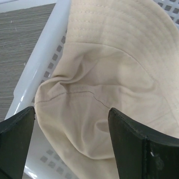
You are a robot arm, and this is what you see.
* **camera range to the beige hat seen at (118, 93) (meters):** 0.20
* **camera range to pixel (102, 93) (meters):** 0.19
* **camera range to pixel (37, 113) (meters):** 0.16
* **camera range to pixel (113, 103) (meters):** 0.20
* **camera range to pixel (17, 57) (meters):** 0.27
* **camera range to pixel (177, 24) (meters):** 0.23
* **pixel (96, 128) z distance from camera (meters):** 0.17
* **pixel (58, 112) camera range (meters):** 0.16
